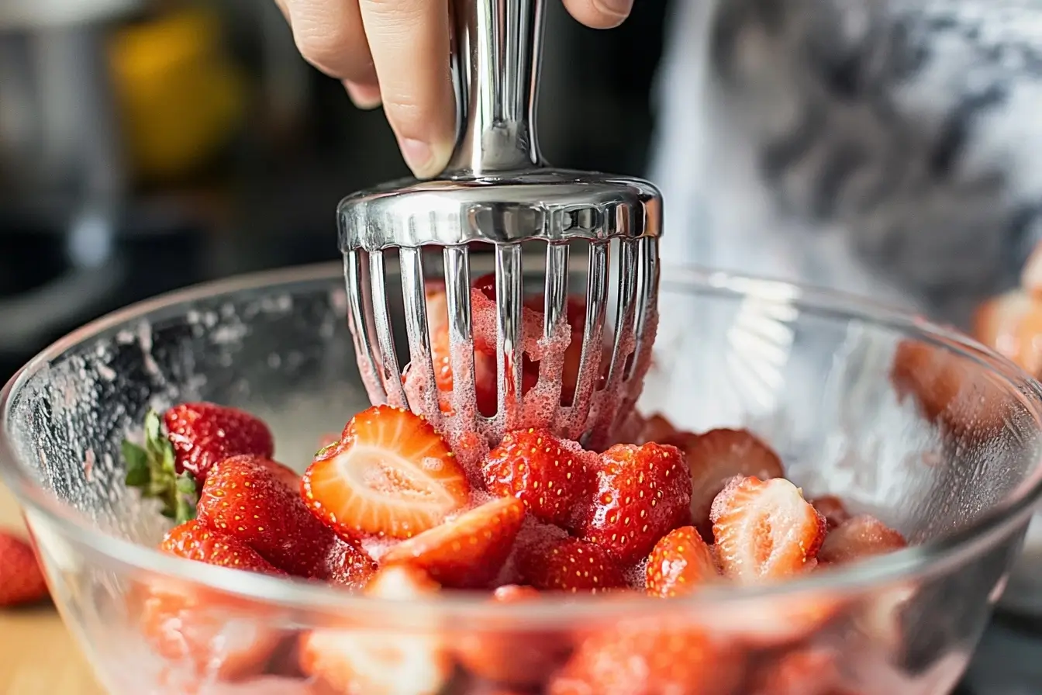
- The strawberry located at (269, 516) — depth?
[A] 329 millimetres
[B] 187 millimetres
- [A]
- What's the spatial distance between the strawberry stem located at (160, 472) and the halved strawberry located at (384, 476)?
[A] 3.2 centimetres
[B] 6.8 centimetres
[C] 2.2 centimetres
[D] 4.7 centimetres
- [B]
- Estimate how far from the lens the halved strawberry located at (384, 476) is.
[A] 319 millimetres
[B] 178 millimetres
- [A]
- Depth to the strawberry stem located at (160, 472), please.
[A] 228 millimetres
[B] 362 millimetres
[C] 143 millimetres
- [B]
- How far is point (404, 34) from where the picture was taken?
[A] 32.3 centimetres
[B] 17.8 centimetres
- [A]
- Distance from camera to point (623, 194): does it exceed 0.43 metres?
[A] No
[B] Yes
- [A]
